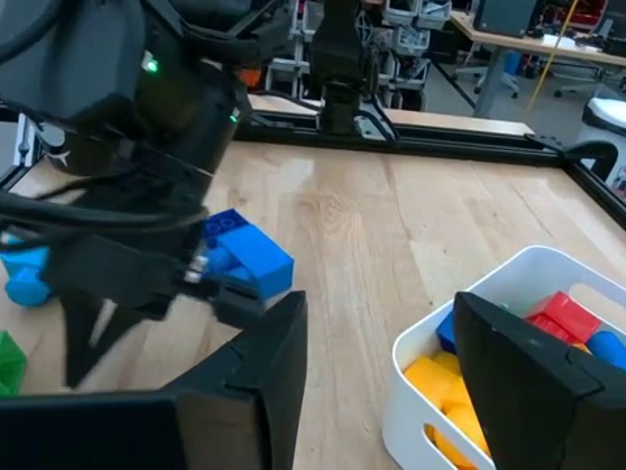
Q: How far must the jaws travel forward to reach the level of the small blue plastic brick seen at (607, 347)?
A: 5.7 inches
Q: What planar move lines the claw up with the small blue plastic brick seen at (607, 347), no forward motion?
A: 6.6 inches right, then 4.5 inches down
